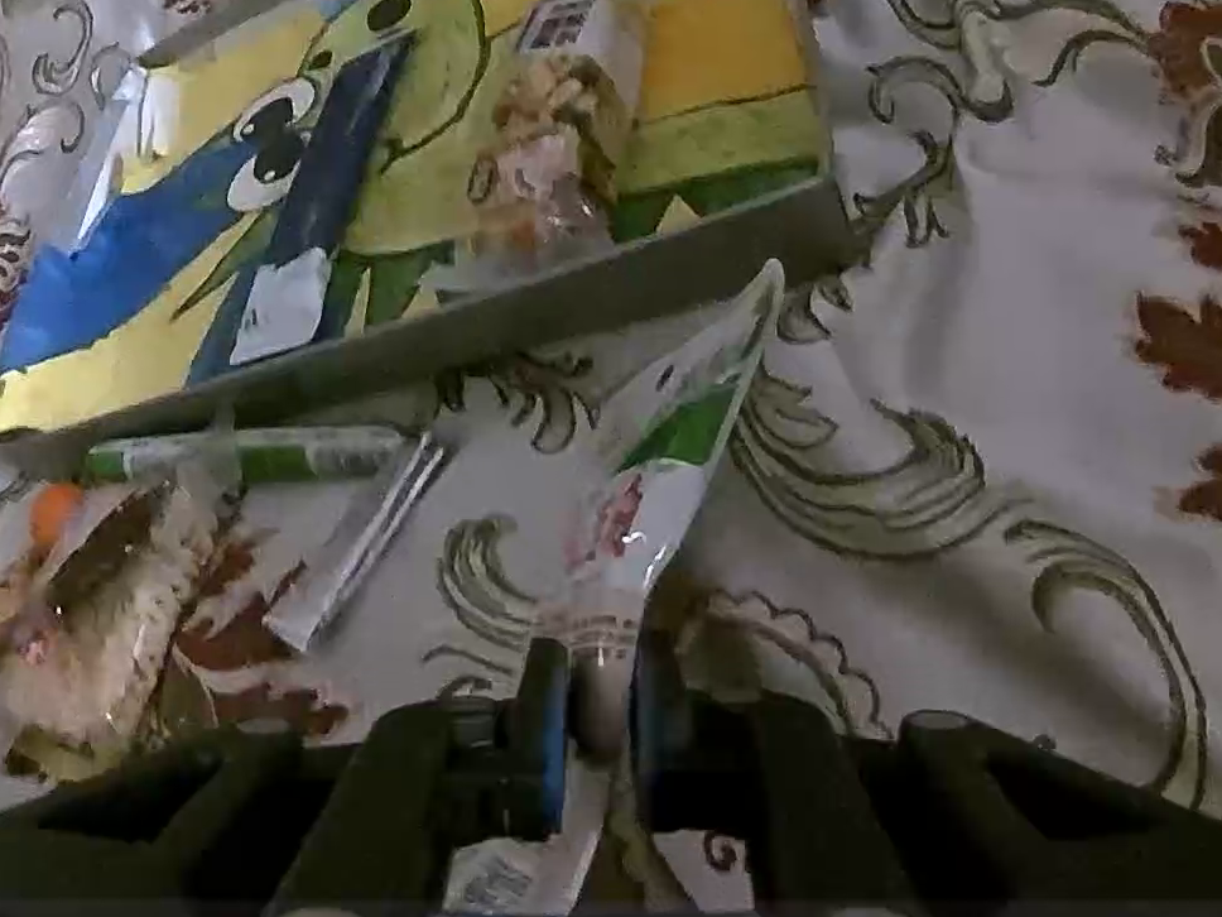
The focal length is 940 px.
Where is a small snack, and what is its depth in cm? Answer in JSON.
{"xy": [544, 181], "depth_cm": 26.6}
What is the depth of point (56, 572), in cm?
27.6
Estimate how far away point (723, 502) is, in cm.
20.3
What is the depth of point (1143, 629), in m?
0.156
